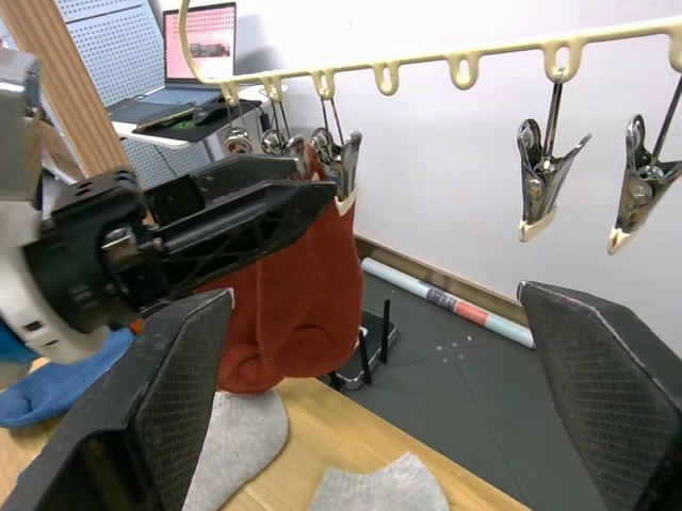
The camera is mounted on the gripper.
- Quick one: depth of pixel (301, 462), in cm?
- 31.1 cm.
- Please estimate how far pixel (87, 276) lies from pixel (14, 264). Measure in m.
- 0.022 m.
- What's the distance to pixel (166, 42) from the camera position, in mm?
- 1358 mm.
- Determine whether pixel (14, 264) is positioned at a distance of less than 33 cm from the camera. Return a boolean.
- True
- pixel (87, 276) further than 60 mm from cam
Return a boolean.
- True
